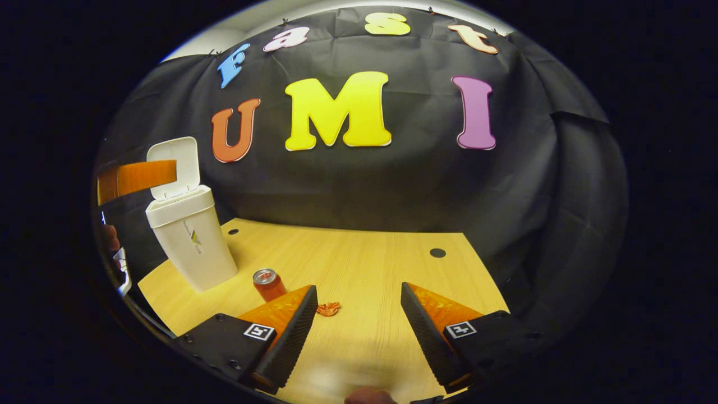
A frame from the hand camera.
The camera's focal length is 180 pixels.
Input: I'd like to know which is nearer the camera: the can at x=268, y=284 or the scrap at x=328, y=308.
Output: can
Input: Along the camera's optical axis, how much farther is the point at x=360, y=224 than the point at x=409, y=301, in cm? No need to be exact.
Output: 54
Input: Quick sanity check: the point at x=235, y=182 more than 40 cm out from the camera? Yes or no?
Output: yes
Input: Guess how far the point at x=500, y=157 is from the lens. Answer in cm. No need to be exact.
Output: 45
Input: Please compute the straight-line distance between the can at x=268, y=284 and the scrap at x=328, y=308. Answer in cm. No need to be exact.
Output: 14
